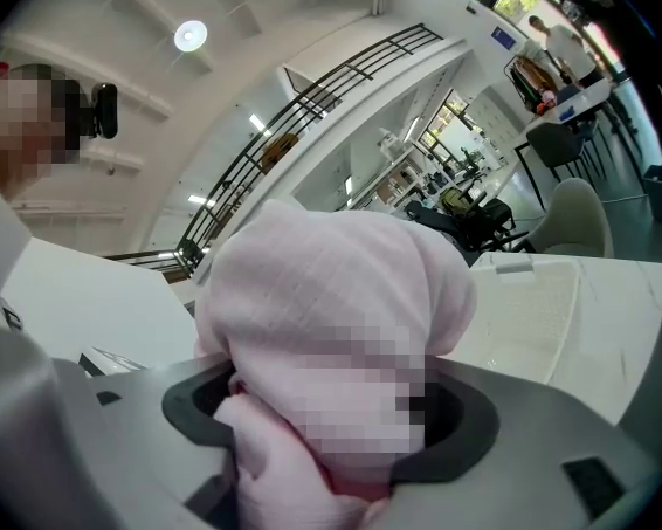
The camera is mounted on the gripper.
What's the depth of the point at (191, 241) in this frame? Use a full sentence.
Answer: The depth of the point at (191, 241) is 333.3 cm.
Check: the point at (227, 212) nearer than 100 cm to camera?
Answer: No
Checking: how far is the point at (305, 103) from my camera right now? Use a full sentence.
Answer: The point at (305, 103) appears at a camera distance of 253.4 cm.
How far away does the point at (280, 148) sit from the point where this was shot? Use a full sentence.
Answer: The z-distance from the camera to the point at (280, 148) is 293.7 cm.
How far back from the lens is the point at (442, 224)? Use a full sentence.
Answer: The z-distance from the camera to the point at (442, 224) is 156.6 cm.
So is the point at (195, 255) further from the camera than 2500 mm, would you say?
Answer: Yes
